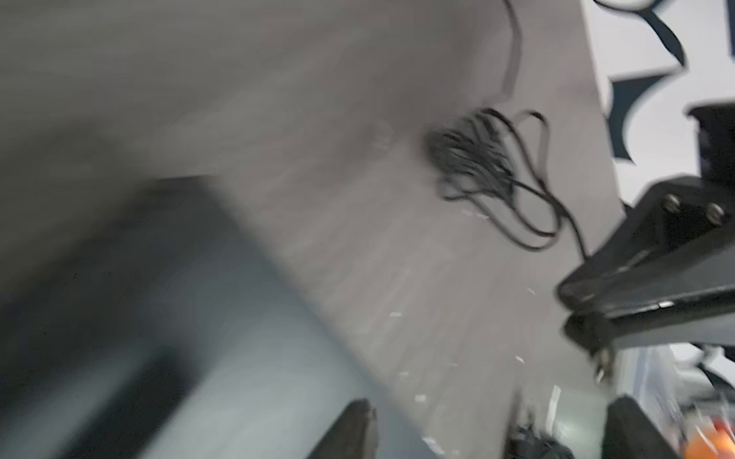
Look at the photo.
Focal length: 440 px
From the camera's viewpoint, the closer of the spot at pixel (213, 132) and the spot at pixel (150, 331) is the spot at pixel (150, 331).
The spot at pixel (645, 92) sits 45.7 cm from the camera.
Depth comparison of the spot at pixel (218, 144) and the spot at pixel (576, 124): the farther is the spot at pixel (576, 124).
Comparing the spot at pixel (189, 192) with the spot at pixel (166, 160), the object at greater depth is the spot at pixel (166, 160).
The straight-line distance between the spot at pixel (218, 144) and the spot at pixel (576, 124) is 33.5 cm.
